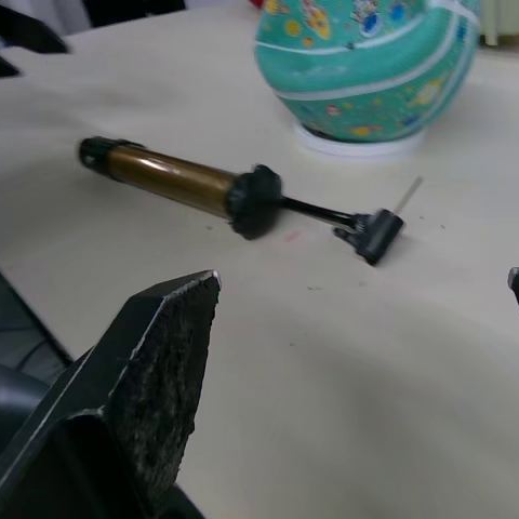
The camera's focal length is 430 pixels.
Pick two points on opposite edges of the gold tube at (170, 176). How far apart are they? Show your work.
Physical span ~ 2.7 cm
Edge pixels: (164, 195), (177, 159)
Span in the image = sqrt((177 - 164)**2 + (195 - 159)**2) = 38 px
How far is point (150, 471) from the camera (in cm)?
6.4
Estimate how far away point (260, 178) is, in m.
0.262
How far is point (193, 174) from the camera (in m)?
0.283
